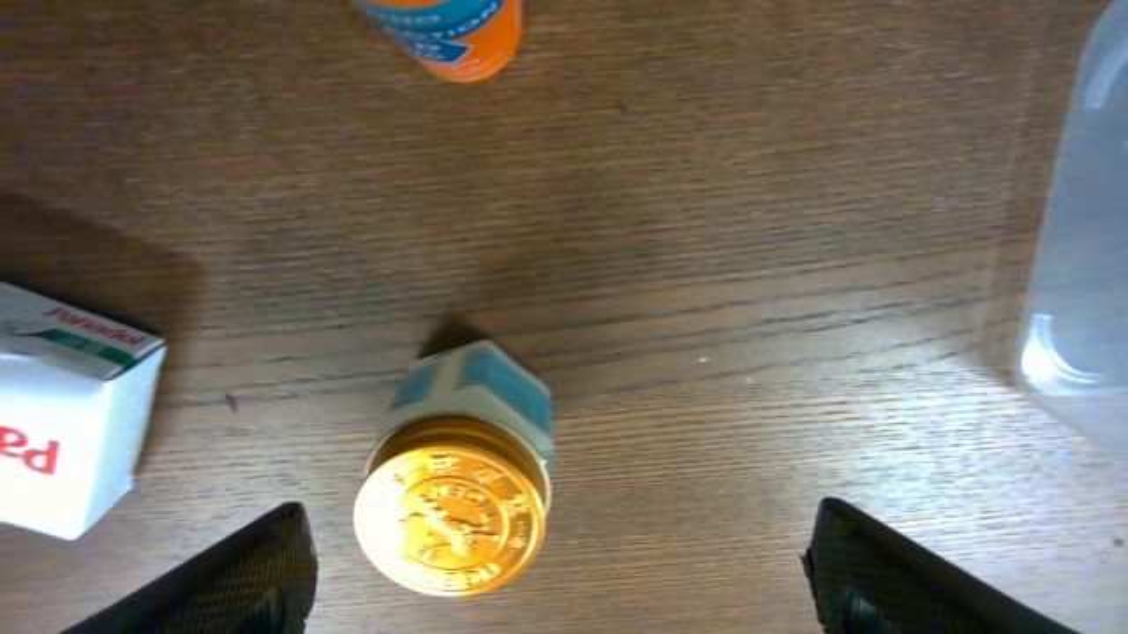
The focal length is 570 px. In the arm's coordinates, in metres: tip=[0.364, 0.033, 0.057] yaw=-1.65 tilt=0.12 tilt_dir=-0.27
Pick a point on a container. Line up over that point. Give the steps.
Container: pixel (455, 490)
Spot straight below the gripper: (558, 355)
Offset right in the image ≈ -0.021 m
Offset up in the image ≈ -0.007 m
Image right, in the arm's axes = (cos(yaw), sin(yaw)) = (cos(-1.65), sin(-1.65)) = (-0.079, -0.997)
Image up, in the arm's axes = (-sin(yaw), cos(yaw)) = (0.997, -0.079)
Move = offset right * image right + offset up * image up = -0.021 * (-0.079, -0.997) + (-0.007) * (0.997, -0.079) = (-0.005, 0.021) m
Target = tip + move = (0.364, 0.033) + (-0.005, 0.021) = (0.359, 0.054) m
Distance to move = sqrt((-0.005)^2 + 0.021^2) = 0.022 m
Lined up before moving (within 0.02 m)? 0.022 >= 0.02, so no
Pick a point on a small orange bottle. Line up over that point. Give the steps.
Small orange bottle: pixel (460, 34)
Spot straight below the gripper: (558, 355)
Offset right in the image ≈ -0.016 m
Offset up in the image ≈ 0.076 m
Image right, in the arm's axes = (cos(yaw), sin(yaw)) = (cos(-1.65), sin(-1.65)) = (-0.079, -0.997)
Image up, in the arm's axes = (-sin(yaw), cos(yaw)) = (0.997, -0.079)
Move = offset right * image right + offset up * image up = -0.016 * (-0.079, -0.997) + 0.076 * (0.997, -0.079) = (0.077, 0.010) m
Target = tip + move = (0.364, 0.033) + (0.077, 0.010) = (0.441, 0.043) m
Distance to move = sqrt(0.077^2 + 0.010^2) = 0.078 m
Lined up before moving (within 0.02 m)? 0.078 >= 0.02, so no
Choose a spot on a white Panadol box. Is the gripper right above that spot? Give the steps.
White Panadol box: pixel (80, 361)
Spot straight below the gripper: (558, 355)
Offset right in the image ≈ -0.112 m
Offset up in the image ≈ 0.008 m
Image right, in the arm's axes = (cos(yaw), sin(yaw)) = (cos(-1.65), sin(-1.65)) = (-0.079, -0.997)
Image up, in the arm's axes = (-sin(yaw), cos(yaw)) = (0.997, -0.079)
Move = offset right * image right + offset up * image up = -0.112 * (-0.079, -0.997) + 0.008 * (0.997, -0.079) = (0.017, 0.111) m
Target = tip + move = (0.364, 0.033) + (0.017, 0.111) = (0.381, 0.144) m
Distance to move = sqrt(0.017^2 + 0.111^2) = 0.112 m
Lined up (within 0.02 m)? 0.112 >= 0.02, so no
